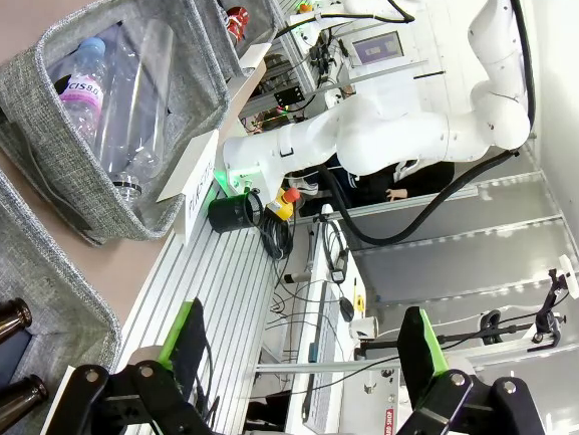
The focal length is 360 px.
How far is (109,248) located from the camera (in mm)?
377

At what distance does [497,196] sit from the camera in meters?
3.16

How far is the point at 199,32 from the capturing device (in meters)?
0.44

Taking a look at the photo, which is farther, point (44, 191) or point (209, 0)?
point (209, 0)

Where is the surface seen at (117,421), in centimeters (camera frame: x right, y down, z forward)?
(-4.9, 5.9, 8.6)

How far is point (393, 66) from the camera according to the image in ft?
5.83

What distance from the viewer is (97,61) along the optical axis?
14.53 inches

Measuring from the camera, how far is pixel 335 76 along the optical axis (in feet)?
7.13

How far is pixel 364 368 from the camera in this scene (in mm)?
781

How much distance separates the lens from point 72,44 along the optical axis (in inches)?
12.87

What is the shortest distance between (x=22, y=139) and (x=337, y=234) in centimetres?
116.4

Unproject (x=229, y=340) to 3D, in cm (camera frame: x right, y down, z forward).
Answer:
(-13.9, 28.4, 80.4)

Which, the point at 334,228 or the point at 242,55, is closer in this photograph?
the point at 242,55

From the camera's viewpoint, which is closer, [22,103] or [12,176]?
[22,103]

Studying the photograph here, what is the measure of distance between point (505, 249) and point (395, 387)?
7.894ft

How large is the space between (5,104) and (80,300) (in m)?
0.18

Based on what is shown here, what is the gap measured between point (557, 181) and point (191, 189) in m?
3.54
